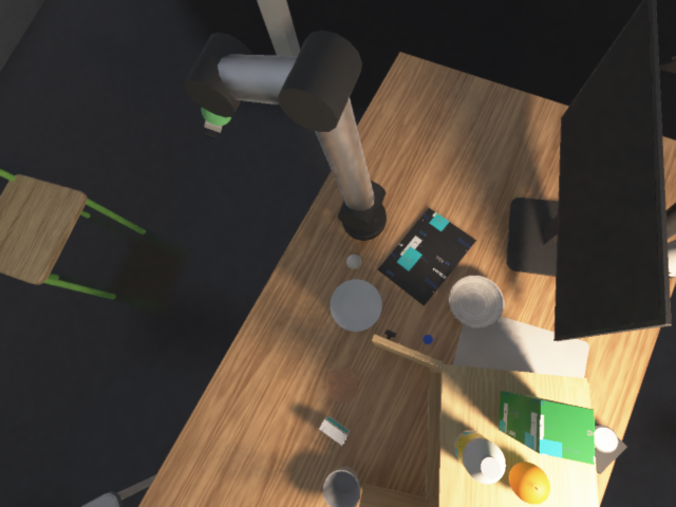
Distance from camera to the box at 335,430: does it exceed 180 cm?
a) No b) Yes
a) No
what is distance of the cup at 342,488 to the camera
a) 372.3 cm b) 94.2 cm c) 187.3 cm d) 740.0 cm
b) 94.2 cm
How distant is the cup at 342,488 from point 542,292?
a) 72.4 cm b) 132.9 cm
a) 72.4 cm
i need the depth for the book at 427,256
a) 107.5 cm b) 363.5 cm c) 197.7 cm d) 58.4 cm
a) 107.5 cm
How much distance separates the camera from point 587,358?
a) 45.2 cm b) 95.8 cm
b) 95.8 cm
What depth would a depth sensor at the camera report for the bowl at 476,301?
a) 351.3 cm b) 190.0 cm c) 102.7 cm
c) 102.7 cm
